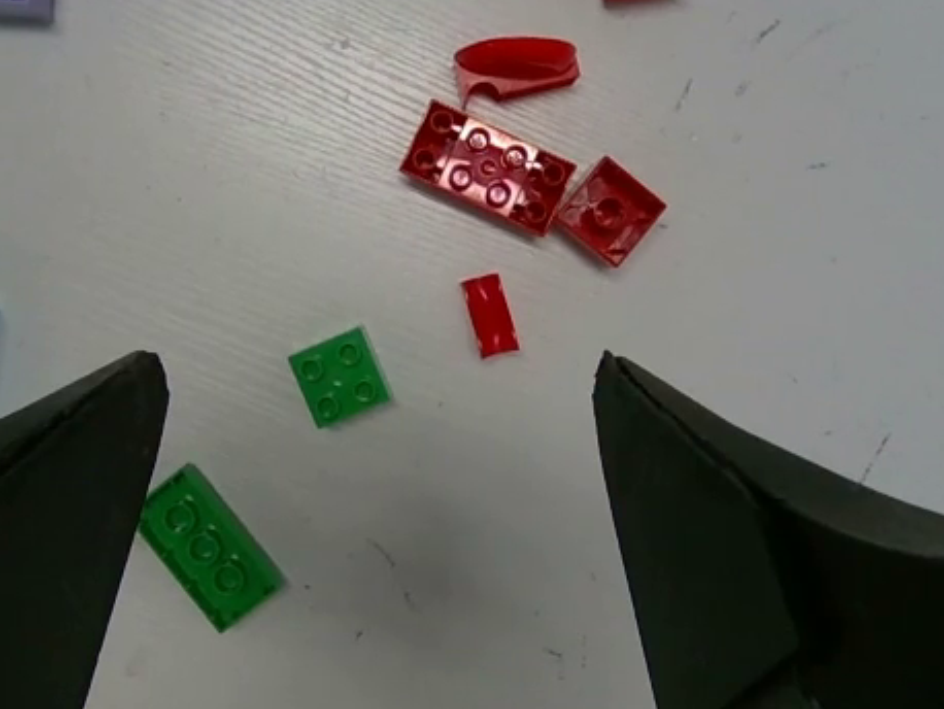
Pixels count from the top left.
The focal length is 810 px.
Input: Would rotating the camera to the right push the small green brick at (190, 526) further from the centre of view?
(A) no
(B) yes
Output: B
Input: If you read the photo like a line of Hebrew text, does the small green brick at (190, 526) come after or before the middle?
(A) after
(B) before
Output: A
